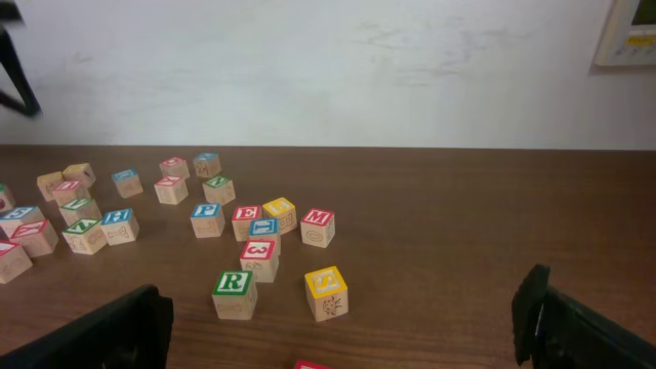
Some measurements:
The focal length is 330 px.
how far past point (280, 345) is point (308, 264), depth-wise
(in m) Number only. 0.083
